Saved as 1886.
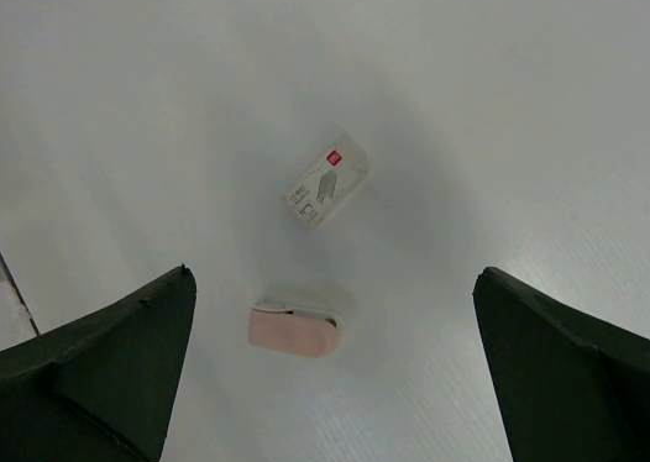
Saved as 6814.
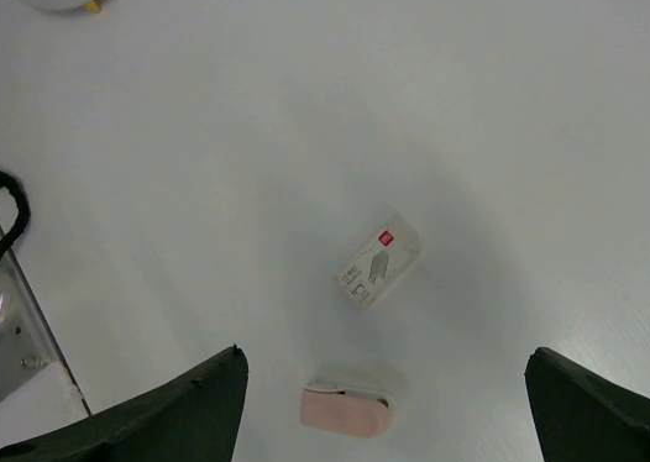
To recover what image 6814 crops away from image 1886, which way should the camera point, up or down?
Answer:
down
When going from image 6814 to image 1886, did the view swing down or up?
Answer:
down
